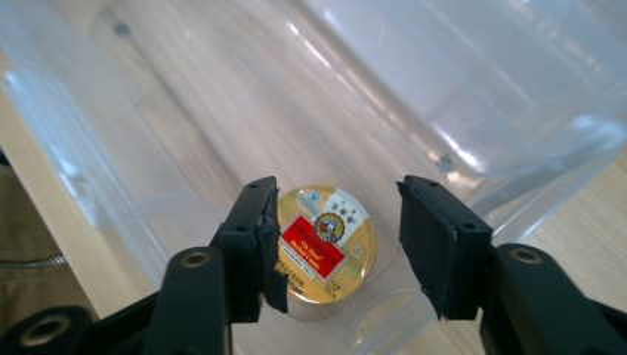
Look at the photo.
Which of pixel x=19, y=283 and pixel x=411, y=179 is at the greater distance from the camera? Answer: Pixel x=19, y=283.
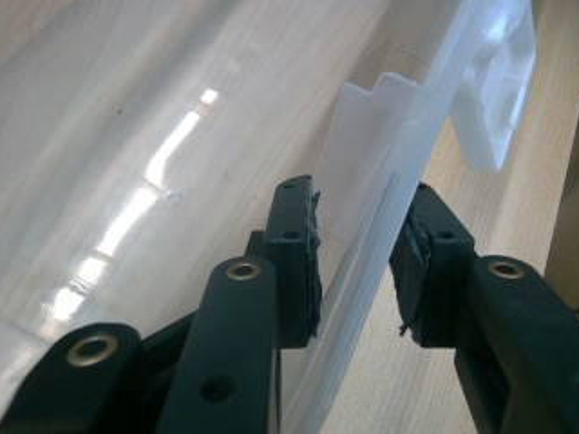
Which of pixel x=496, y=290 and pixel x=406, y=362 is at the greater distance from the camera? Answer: Pixel x=406, y=362.
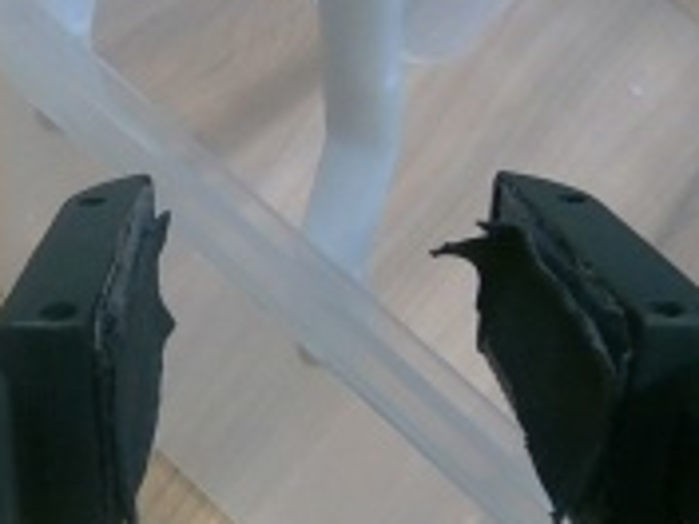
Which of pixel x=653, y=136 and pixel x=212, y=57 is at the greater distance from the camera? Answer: Pixel x=653, y=136.
